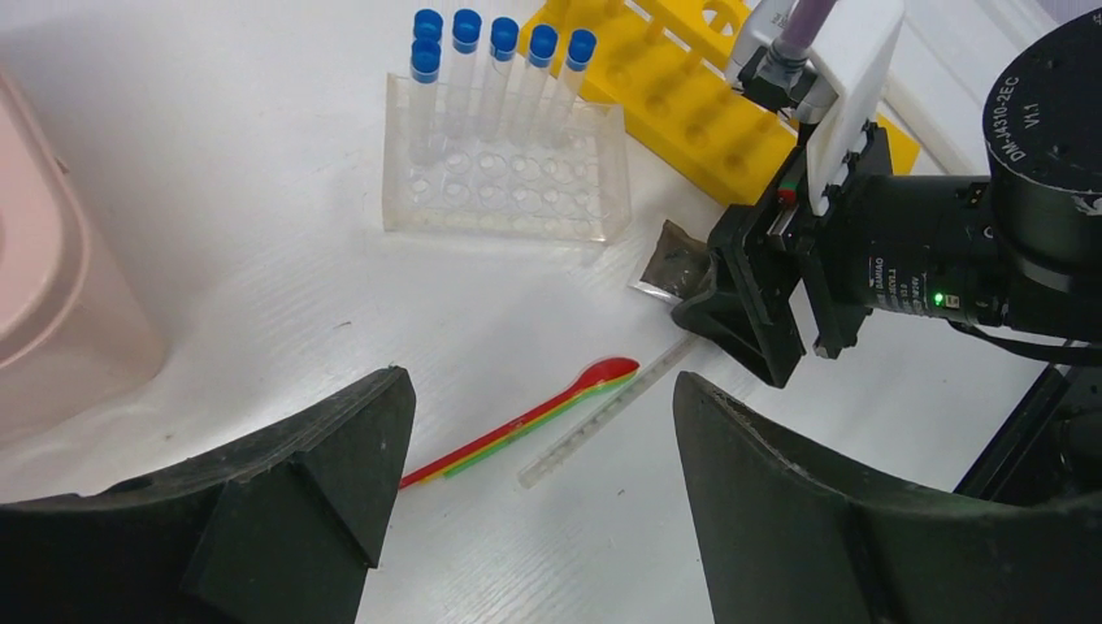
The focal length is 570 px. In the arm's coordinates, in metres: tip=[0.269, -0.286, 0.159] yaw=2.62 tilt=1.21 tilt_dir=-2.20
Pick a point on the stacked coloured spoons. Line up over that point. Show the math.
Stacked coloured spoons: at (546, 410)
Going straight down, the gripper lands at: (474, 437)
Error right in the picture: about 0.037 m
Error up in the picture: about 0.016 m
Picture right, in the arm's axes = (cos(yaw), sin(yaw)) = (cos(2.62), sin(2.62)) = (-0.867, 0.498)
Picture up, in the arm's axes = (-sin(yaw), cos(yaw)) = (-0.498, -0.867)
Move = error right * picture right + error up * picture up = 0.037 * (-0.867, 0.498) + 0.016 * (-0.498, -0.867) = (-0.040, 0.005) m
New position = tip + move = (0.269, -0.286) + (-0.040, 0.005) = (0.229, -0.281) m
Length of the move = sqrt((-0.040)^2 + 0.005^2) = 0.040 m
Lined up already (within 0.02 m)? 0.040 >= 0.02, so no
